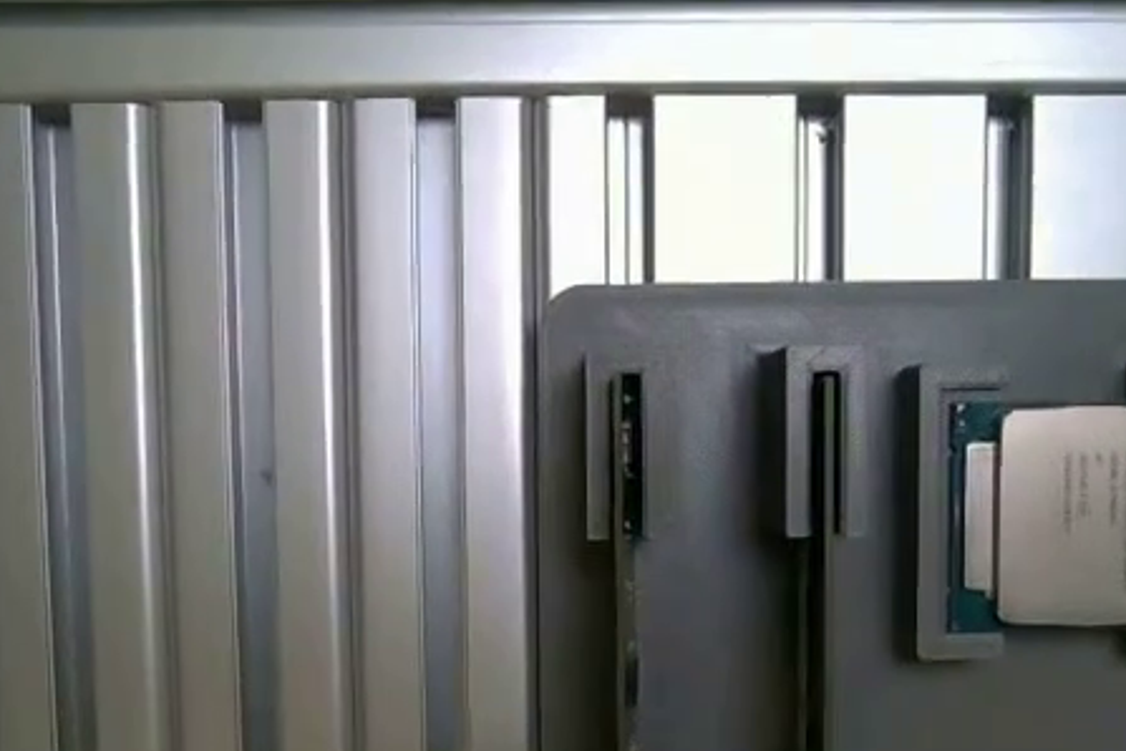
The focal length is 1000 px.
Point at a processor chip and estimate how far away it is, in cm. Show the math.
Pixel: (1099, 495)
Endpoints: (1098, 407), (1098, 626)
Size in pixels = 626 − 407 = 219 px
Physical size ≈ 4.2 cm
Depth = focal length × physical size ÷ size in pixels = 1000 × 4.2 ÷ 219 = 19.2 cm
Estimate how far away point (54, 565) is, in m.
0.213
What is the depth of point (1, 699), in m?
0.212
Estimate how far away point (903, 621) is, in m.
0.203
